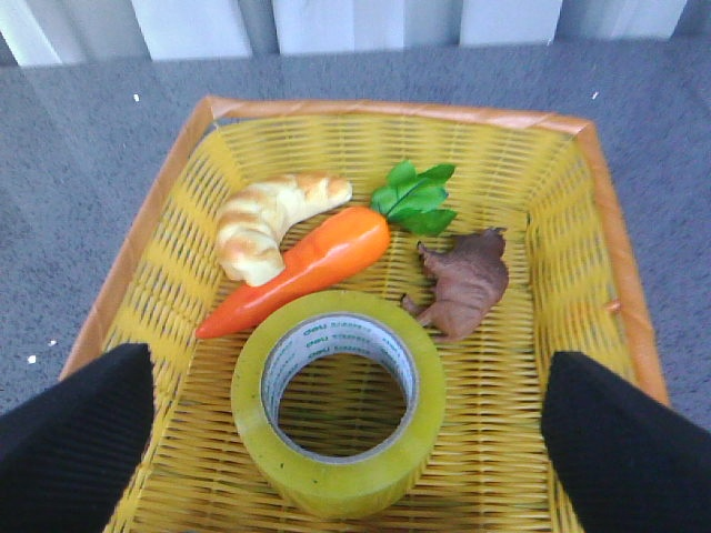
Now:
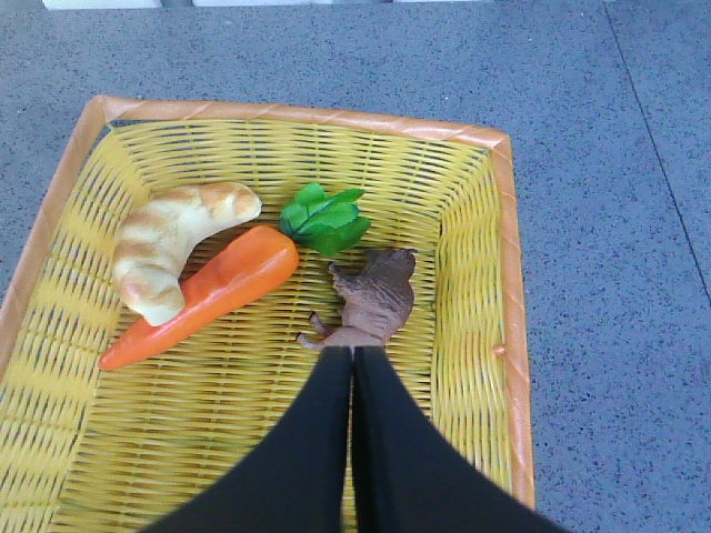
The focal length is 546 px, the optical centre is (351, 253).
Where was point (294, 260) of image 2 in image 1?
[386, 238]
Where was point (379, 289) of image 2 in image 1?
[473, 260]
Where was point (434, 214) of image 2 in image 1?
[520, 206]
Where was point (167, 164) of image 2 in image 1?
[262, 161]
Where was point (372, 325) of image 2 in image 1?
[469, 297]
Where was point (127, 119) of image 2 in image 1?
[230, 117]
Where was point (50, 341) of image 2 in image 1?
[155, 300]
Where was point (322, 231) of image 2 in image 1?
[410, 215]
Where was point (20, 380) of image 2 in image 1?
[127, 328]
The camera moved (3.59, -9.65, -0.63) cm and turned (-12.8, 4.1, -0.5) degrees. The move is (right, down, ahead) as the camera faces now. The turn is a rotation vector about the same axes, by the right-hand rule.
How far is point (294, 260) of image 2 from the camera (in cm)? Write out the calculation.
In image 1: (386, 238)
Lens distortion: small
Without the rotation = (386, 238) rotated by (12.8, -4.1, 0.5) degrees = (348, 113)
Disparity in y = 113 - 260 = -147 px
Pixels from centre = 113 - 253 = -140 px
Depth = (focal length * move down - pixels from centre * move ahead) / disparity = (546 * (-9.65) - (-140) * (-0.63)) / (-147) = (-5268.9 - 88.2) / (-147) = -5357.1 / (-147) = 36.4 cm
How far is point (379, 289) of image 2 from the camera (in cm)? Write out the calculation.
In image 1: (473, 260)
Lens distortion: small
Without the rotation = (473, 260) rotated by (12.8, -4.1, 0.5) degrees = (435, 138)
Disparity in y = 138 - 289 = -151 px
Pixels from centre = 138 - 253 = -115 px
Depth = (focal length * move down - pixels from centre * move ahead) / disparity = (546 * (-9.65) - (-115) * (-0.63)) / (-151) = (-5268.9 - 72.45) / (-151) = -5341.35 / (-151) = 35.4 cm
